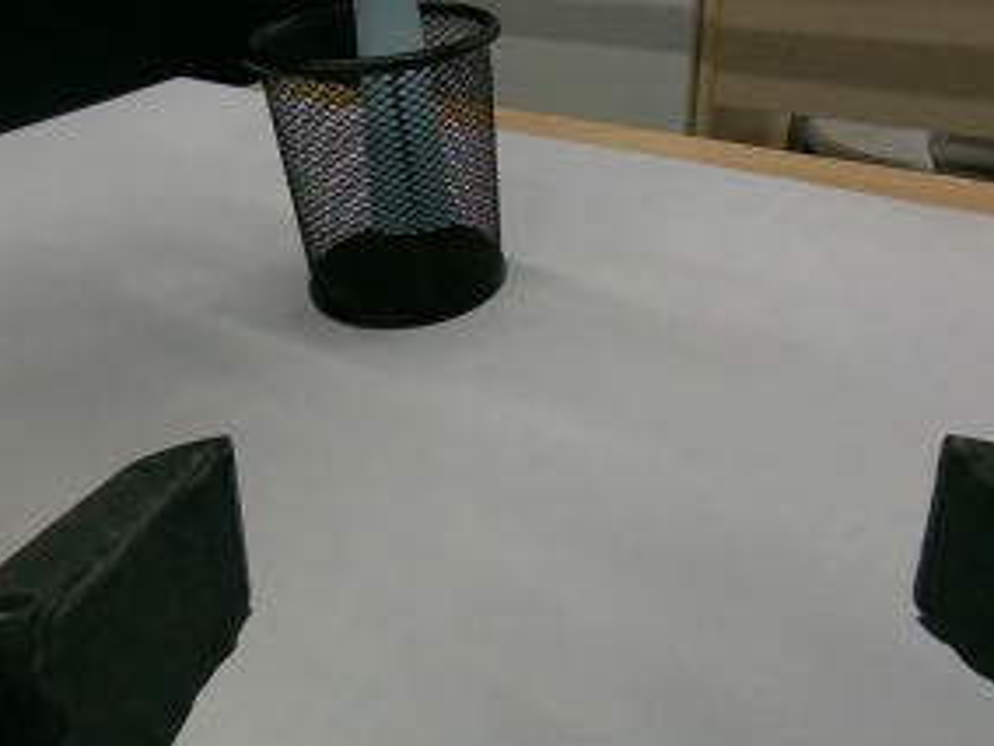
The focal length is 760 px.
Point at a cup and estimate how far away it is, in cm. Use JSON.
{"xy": [386, 194], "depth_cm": 26.3}
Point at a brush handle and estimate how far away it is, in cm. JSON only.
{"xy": [397, 106], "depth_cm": 24.4}
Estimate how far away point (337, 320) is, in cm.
29.9
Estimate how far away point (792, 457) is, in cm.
22.4
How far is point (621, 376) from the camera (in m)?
0.261
